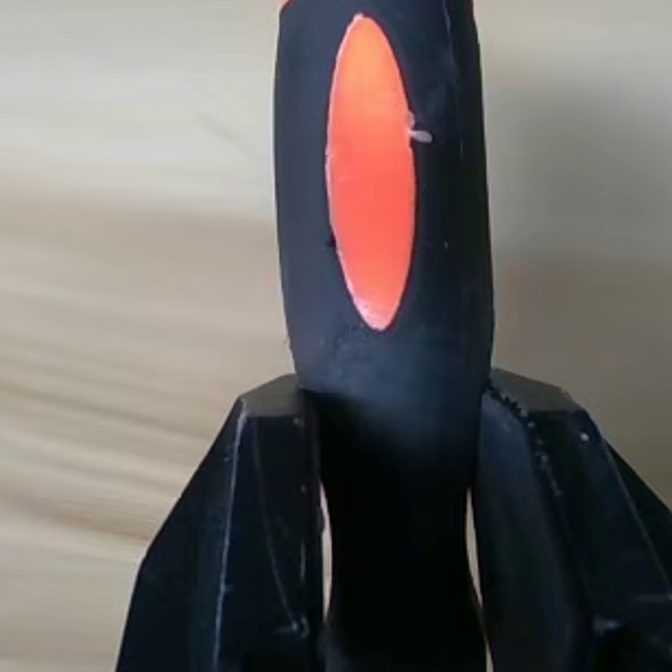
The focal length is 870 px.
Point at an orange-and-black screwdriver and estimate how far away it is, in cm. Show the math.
Pixel: (380, 302)
Endpoints: (298, 366), (489, 356)
Size in pixels = sqrt((489 - 298)**2 + (366 - 356)**2) = 191 px
Actual size ~ 2.1 cm
Depth = focal length * actual size / size in pixels = 870 * 2.1 / 191 = 9.6 cm
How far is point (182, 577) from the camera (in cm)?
7.1
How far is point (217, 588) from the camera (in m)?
0.067
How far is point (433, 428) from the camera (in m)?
0.090
